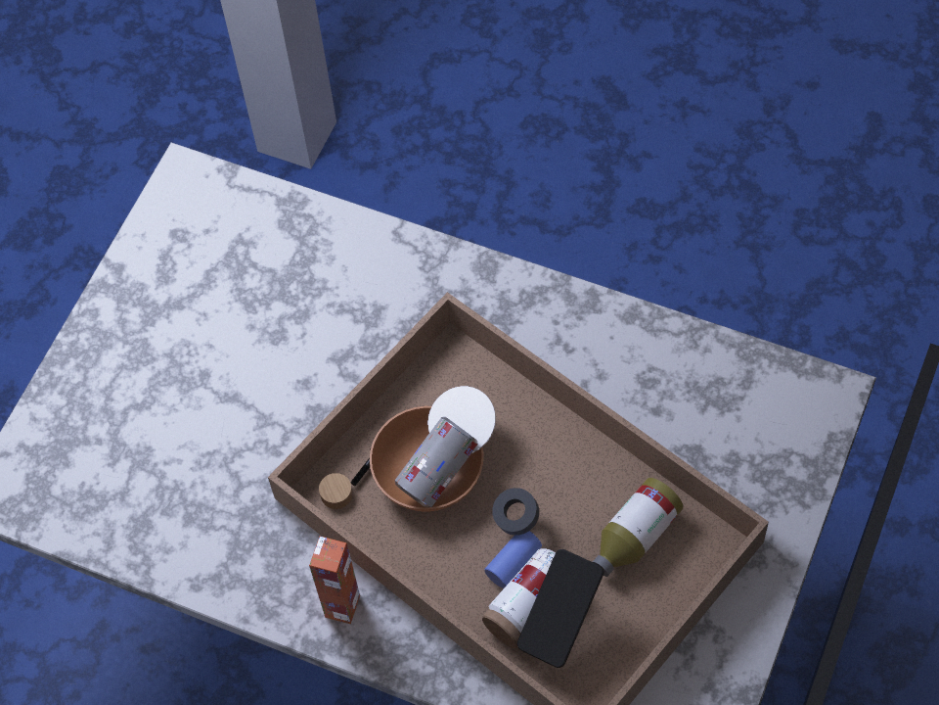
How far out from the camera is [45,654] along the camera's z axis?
3528mm

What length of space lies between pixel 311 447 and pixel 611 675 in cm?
54.8

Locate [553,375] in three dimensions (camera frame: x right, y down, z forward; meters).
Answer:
(0.124, 0.034, 2.787)

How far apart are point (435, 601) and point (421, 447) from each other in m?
0.221

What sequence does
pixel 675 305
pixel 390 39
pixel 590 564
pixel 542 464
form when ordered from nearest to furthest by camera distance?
1. pixel 590 564
2. pixel 542 464
3. pixel 675 305
4. pixel 390 39

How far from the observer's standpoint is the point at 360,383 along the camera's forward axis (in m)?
2.792

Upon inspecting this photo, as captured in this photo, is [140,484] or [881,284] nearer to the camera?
[140,484]

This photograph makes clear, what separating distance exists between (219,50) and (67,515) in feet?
5.504

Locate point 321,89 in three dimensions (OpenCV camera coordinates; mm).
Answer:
(-309, -548, 3926)

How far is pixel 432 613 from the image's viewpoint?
263.9cm

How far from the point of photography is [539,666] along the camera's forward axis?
2.645 meters

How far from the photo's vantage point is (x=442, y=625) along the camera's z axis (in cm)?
264.9

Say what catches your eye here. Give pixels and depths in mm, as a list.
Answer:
- cylinder [513, 558]: 2683 mm
- box [335, 580]: 2546 mm

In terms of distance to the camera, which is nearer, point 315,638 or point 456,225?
point 315,638

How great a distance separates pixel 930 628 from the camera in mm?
3479

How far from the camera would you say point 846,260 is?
386.6 centimetres

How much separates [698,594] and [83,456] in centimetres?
94.2

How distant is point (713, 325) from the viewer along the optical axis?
114.16 inches
